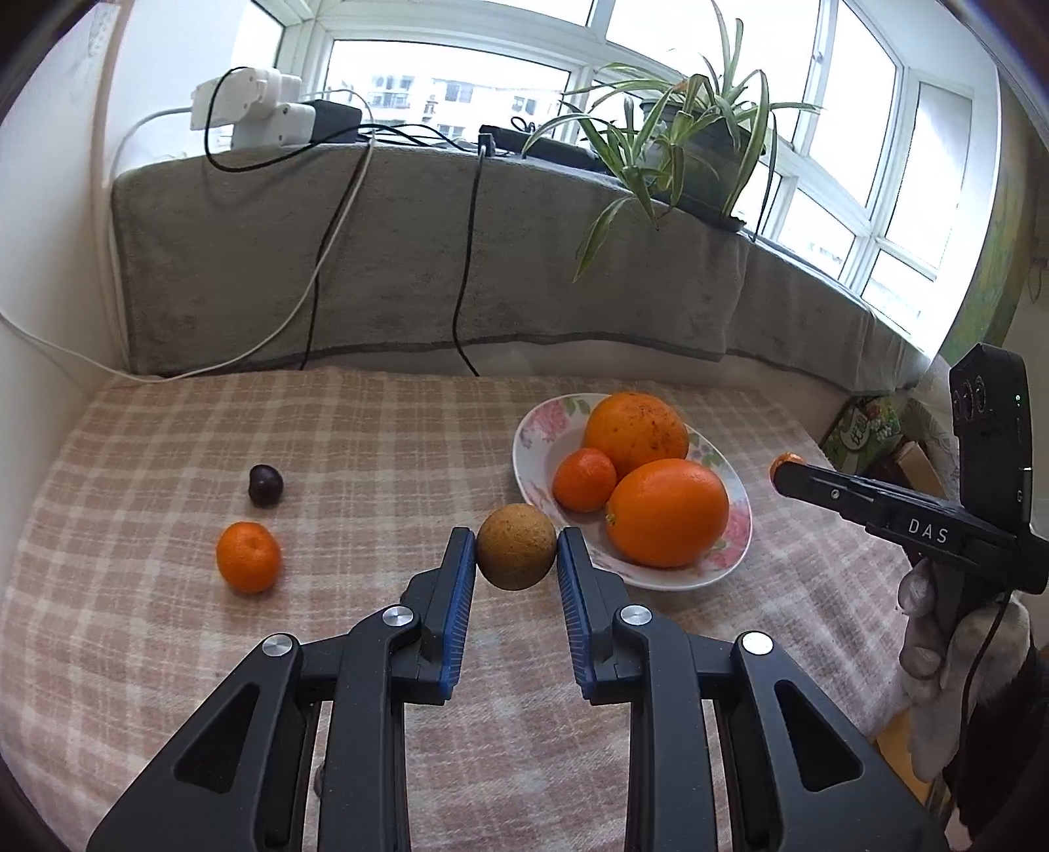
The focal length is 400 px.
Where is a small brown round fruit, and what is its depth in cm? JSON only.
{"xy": [515, 548], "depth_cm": 11.1}
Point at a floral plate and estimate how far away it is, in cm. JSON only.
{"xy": [538, 433], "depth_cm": 28.2}
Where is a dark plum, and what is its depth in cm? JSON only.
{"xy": [266, 485], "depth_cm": 21.0}
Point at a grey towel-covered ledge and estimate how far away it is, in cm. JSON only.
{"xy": [394, 263], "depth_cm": 30.5}
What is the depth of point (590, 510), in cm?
24.9
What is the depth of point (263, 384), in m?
0.29
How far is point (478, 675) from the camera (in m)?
0.17
